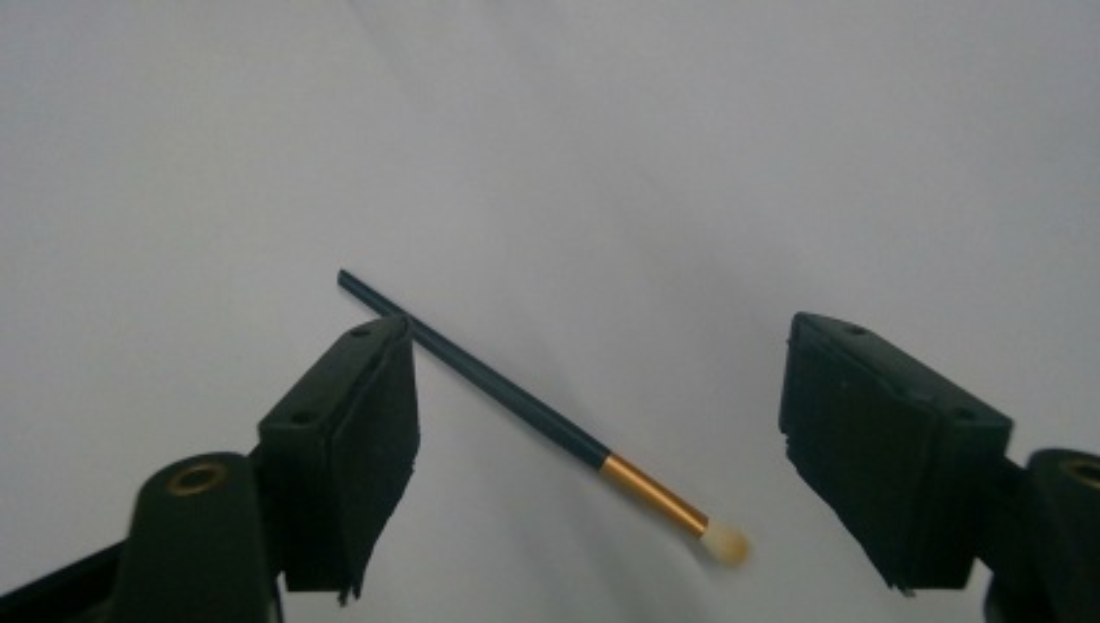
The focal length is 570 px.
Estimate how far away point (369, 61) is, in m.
0.23
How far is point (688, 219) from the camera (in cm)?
20.5
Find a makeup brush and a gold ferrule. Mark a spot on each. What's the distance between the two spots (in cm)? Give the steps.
Makeup brush: pixel (719, 538), depth ≈ 16.1 cm
Gold ferrule: pixel (621, 473), depth ≈ 16.8 cm
Gap across the image ≈ 3.2 cm
Depth gap = 16.8 - 16.1 = 0.7 cm
Straight-line distance = √(gap across the image² + depth gap²) = √(3.2² + 0.7²) = 3.3 cm
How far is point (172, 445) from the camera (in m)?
0.18
